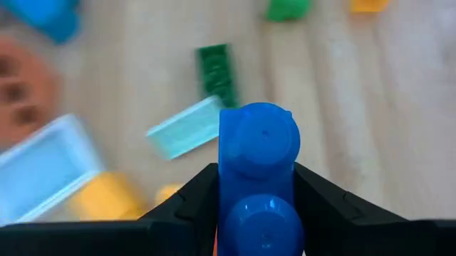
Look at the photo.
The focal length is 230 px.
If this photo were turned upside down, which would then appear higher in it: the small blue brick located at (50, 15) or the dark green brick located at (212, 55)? the dark green brick
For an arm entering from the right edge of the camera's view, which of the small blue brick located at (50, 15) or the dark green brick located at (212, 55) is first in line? the dark green brick
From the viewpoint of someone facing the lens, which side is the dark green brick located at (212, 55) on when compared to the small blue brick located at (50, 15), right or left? left
